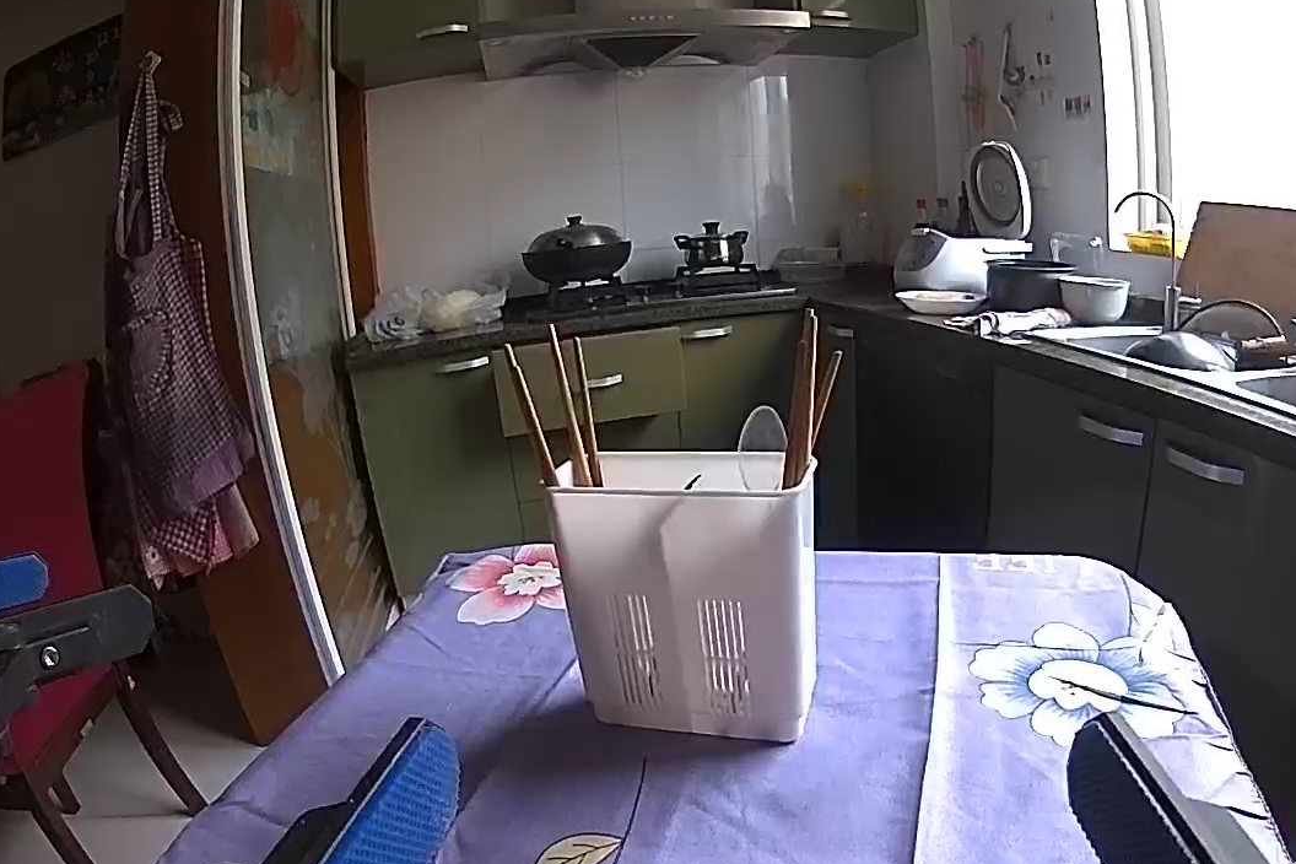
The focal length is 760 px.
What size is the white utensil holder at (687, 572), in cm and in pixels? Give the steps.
Real size ~ 16.4 cm
Edges: (680, 452), (684, 730)
Apparent size = sqrt((684 - 680)**2 + (730 - 452)**2) = 278 px
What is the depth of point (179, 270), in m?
1.065
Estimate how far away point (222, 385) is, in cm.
116.4
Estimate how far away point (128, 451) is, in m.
1.097
